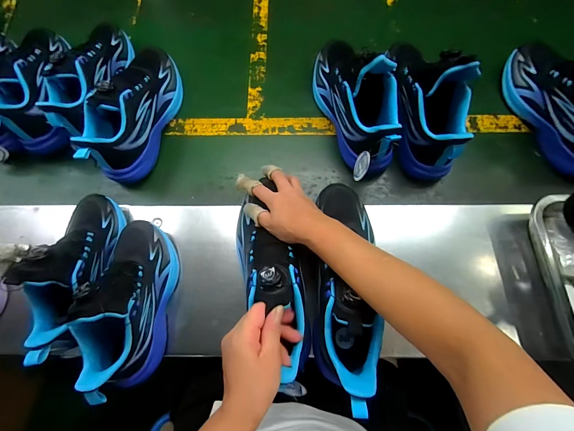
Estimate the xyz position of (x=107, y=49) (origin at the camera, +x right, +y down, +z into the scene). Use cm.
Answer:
(-34.6, -32.0, 55.1)

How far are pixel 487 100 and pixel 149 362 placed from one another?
80.9 centimetres

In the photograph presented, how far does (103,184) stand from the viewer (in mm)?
544

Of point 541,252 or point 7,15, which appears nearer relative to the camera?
point 541,252

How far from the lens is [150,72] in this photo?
536 millimetres

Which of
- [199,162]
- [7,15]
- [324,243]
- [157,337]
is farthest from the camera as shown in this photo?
[7,15]

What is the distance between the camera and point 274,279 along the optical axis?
326 mm

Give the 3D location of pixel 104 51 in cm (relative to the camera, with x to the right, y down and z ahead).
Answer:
(-34.8, -31.2, 54.4)

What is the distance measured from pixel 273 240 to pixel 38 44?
0.64 m

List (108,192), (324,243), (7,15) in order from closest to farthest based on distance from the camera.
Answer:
1. (324,243)
2. (108,192)
3. (7,15)

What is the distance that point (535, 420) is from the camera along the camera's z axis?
0.612ft

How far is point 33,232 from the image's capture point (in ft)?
1.63

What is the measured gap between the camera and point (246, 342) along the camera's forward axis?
28.6cm

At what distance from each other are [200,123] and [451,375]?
557mm

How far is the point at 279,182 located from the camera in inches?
16.78

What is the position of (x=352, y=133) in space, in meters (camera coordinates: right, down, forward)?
(0.110, -0.139, 0.480)

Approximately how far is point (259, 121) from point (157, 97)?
19.1cm

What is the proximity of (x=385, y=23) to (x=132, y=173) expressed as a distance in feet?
2.13

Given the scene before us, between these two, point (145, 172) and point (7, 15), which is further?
point (7, 15)

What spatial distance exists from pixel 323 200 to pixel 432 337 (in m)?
0.23

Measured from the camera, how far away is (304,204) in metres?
0.38

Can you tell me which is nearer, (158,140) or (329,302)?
(329,302)

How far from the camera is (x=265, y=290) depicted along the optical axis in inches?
12.99
